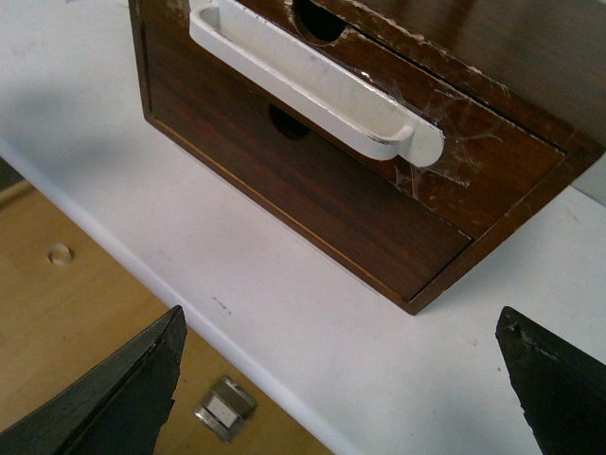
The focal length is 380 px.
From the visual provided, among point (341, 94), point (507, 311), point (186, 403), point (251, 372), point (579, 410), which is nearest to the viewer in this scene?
point (579, 410)

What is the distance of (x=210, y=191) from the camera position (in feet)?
1.243

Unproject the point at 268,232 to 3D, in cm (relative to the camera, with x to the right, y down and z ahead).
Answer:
(-3.4, 0.1, 36.6)

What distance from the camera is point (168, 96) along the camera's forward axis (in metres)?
0.364

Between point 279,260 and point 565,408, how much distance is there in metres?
0.284

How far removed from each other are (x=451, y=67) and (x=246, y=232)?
8.92 inches

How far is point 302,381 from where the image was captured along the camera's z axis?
29.2 centimetres

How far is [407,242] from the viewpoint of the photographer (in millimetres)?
292

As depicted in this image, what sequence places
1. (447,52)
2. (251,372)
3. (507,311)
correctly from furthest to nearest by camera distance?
(251,372), (447,52), (507,311)

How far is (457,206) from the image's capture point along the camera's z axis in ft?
0.809

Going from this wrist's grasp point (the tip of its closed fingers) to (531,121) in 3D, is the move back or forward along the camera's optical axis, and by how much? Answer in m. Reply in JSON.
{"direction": "forward", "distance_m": 0.092}

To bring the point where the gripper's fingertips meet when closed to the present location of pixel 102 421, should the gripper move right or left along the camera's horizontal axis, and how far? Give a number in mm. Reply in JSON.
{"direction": "left", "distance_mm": 43}

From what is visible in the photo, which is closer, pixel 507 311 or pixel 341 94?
pixel 507 311

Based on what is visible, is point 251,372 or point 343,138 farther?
point 251,372

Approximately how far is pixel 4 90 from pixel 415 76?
1.420 ft

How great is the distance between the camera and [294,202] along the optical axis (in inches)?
13.62

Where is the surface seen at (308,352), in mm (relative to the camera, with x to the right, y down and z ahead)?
(4, 98, 306)

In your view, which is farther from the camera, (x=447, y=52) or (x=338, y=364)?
(x=338, y=364)

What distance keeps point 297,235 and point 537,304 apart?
0.861 ft

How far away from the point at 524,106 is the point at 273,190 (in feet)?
0.712

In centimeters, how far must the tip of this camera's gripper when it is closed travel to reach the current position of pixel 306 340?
22.2

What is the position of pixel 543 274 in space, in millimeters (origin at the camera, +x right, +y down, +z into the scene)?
(271, 48, 421)

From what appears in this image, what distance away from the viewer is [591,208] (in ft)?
1.685

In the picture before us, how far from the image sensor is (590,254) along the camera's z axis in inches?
18.07

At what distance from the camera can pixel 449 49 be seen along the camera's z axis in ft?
0.655

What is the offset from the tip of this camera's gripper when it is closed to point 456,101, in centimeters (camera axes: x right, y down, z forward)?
(7.7, -9.4, 10.7)

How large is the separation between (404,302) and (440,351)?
52mm
